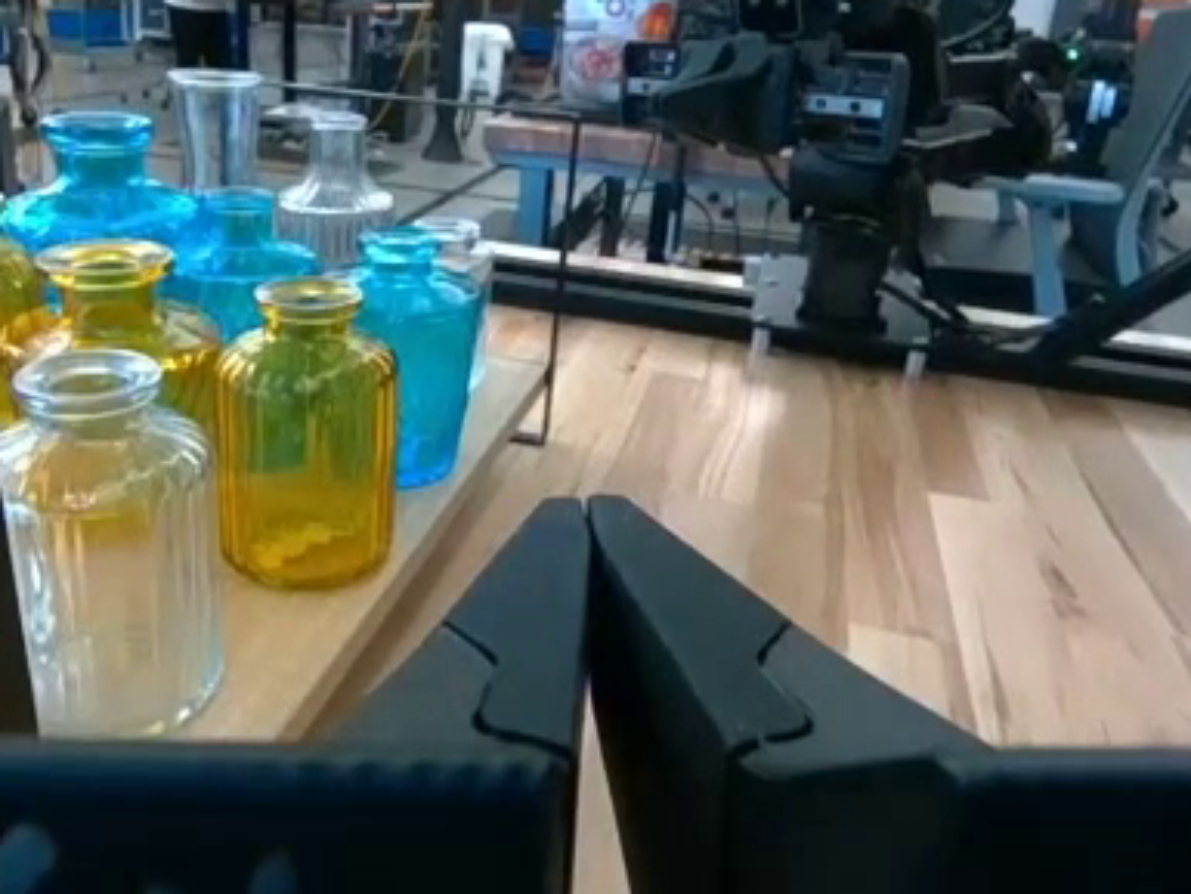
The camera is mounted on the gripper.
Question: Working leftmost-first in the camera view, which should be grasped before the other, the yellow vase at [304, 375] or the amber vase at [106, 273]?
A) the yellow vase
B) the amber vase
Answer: B

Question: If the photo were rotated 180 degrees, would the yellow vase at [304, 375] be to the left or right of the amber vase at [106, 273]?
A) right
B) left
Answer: B

